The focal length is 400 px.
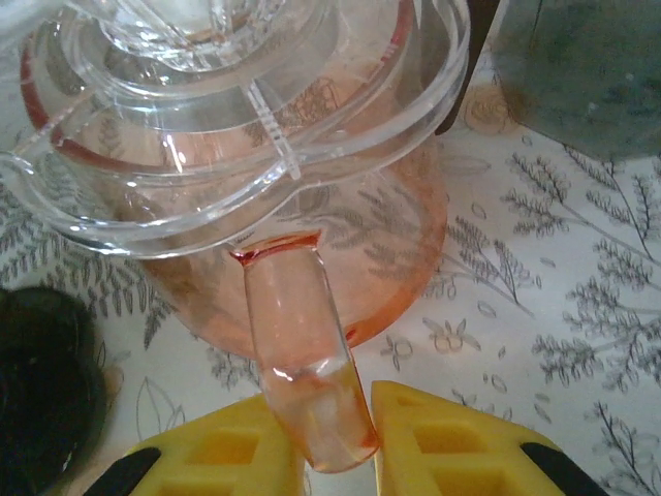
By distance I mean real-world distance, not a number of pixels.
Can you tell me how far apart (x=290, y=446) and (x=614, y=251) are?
12.7 cm

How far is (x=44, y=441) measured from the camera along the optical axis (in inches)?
5.18

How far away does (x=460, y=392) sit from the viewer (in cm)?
12.5

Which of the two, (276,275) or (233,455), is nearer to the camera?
(276,275)

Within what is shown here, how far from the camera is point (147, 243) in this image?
63mm

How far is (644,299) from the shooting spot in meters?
0.128

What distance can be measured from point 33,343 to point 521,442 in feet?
0.519

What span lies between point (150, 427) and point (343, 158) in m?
0.122

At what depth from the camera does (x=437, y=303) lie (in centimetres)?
13.7

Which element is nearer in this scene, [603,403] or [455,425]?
[455,425]

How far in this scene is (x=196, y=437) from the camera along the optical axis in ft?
0.219

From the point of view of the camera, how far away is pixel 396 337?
135mm

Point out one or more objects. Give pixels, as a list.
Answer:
- pink cup (397, 257)

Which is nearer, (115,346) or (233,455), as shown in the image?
(233,455)

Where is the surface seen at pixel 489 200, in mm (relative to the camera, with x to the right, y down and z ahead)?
(58, -17, 149)

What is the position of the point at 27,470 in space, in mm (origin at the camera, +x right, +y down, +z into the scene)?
(-98, 71, 128)

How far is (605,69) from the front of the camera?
164 mm
